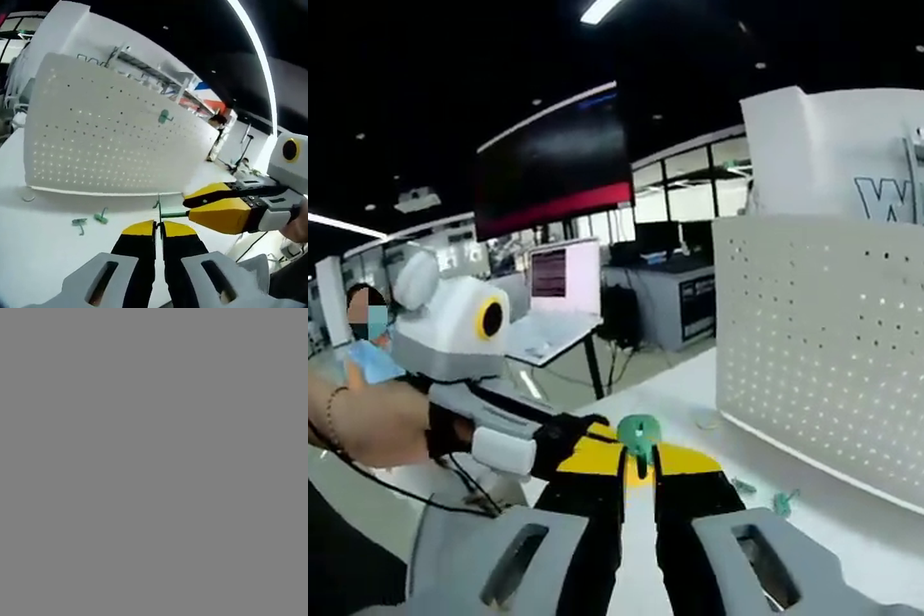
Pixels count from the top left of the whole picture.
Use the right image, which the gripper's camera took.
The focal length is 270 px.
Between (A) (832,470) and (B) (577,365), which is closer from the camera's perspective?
(A) (832,470)

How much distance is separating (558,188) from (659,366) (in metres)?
1.994

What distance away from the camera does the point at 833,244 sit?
23.7 centimetres

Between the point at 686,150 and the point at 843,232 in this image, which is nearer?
the point at 843,232

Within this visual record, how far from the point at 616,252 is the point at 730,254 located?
2.756m

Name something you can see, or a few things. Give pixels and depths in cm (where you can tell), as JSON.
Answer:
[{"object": "green round-headed hook assembly", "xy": [637, 435]}, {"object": "perforated plate", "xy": [853, 347], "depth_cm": 23.6}]

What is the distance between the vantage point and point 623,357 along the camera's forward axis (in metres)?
2.649

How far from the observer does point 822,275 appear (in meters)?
0.261

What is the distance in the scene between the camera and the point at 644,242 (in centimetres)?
300.7

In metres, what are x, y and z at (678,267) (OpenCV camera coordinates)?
(0.612, -0.403, 2.627)

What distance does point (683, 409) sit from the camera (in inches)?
20.78

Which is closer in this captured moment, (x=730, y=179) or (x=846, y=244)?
(x=846, y=244)

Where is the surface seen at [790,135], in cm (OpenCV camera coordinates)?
(160.6, -167.9, 179.2)

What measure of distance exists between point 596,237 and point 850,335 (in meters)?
0.674

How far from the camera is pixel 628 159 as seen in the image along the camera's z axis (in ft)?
1.826

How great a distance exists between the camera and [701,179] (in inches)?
149.61

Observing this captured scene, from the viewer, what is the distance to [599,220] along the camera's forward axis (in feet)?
20.687

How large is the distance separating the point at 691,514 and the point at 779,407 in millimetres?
398
